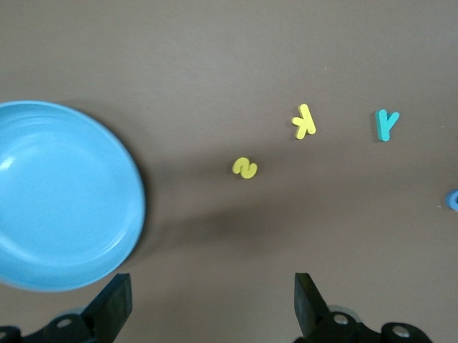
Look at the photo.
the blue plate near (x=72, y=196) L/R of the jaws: Left
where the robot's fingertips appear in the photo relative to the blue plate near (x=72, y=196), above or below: Below
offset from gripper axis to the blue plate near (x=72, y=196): 16cm left, 3cm up
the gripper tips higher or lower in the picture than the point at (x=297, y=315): Higher
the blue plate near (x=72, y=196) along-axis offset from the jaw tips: 13cm
